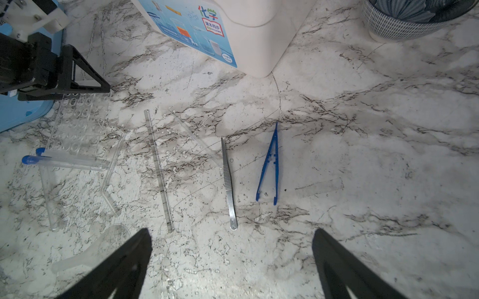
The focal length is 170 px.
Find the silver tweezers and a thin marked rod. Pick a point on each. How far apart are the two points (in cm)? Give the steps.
Silver tweezers: at (229, 183), depth ≈ 23.3 cm
Thin marked rod: at (158, 171), depth ≈ 26.7 cm
Offset in the image plane ≈ 11.3 cm
Depth offset = 26.7 − 23.3 = 3.4 cm
Distance = √(offset in the image plane² + depth offset²) = √(11.3² + 3.4²) = 11.8 cm
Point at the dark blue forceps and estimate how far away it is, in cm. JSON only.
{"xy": [276, 170], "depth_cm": 22.6}
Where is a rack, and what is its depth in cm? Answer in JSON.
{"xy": [75, 121], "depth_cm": 33.8}
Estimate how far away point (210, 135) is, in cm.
26.5
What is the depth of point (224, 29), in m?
0.201
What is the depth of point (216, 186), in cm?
24.3
